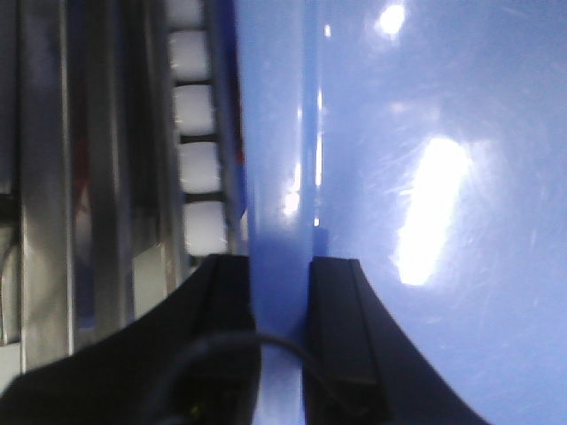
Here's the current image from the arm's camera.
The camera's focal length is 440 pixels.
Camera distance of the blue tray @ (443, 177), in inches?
About 6.4 in
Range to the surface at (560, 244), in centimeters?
About 16.7 cm
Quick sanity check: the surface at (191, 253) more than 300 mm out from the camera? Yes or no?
No
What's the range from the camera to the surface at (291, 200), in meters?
About 0.097 m
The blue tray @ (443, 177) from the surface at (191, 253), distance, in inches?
About 5.4 in
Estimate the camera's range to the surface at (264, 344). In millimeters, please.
About 93 mm
